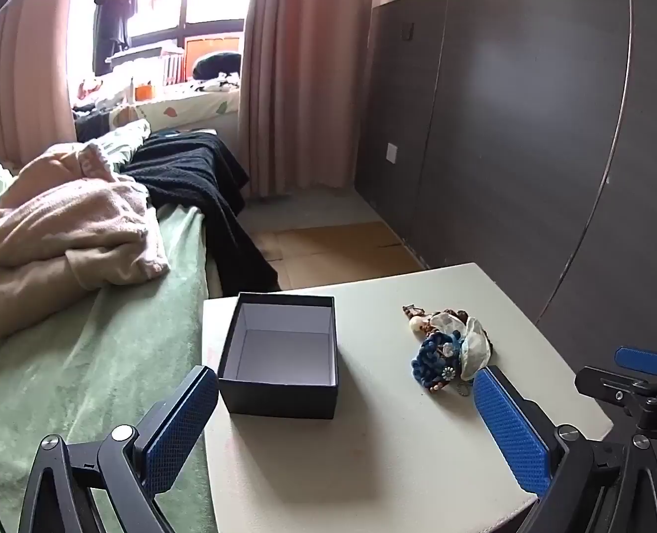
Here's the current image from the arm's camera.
* **pixel [385, 191] depth value (cm):** 149.9
* **pixel [251, 342] depth estimate (cm):** 33.5
* **depth of pixel [331, 406] (cm):** 24.9
* **dist pixel [386, 120] to pixel [379, 465] (cm):** 148.3
* **distance camera to pixel [386, 120] (cm):** 137.6
* **depth to pixel [379, 465] (cm):** 22.6
